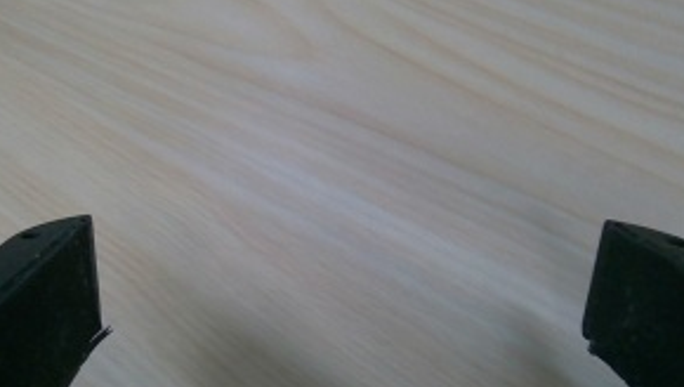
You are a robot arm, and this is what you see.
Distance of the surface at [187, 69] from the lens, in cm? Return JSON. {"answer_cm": 15.0}
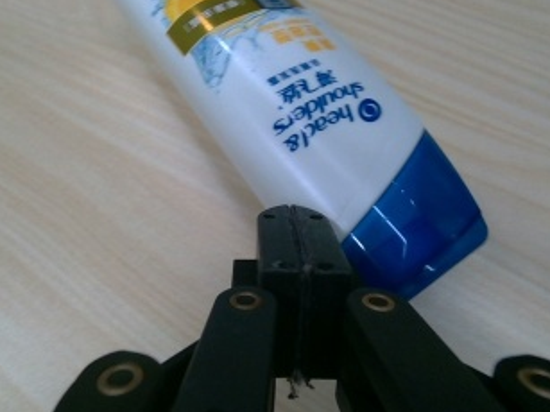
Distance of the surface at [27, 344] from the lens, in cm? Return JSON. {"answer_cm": 11.9}
